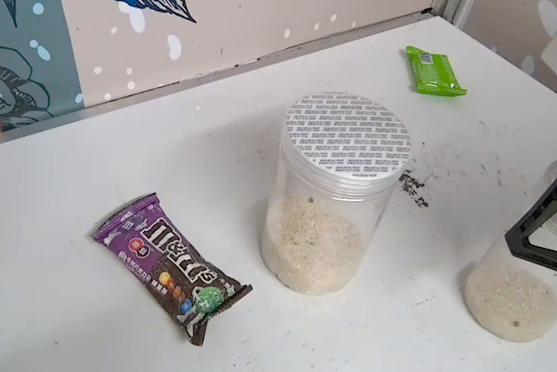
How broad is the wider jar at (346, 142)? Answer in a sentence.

I'd put it at 7.3 centimetres.

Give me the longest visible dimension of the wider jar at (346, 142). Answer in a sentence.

It measures roughly 14.1 centimetres.

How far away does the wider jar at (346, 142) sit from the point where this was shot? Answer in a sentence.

The depth is 30.4 centimetres.

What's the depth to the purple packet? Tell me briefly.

34.3 centimetres.

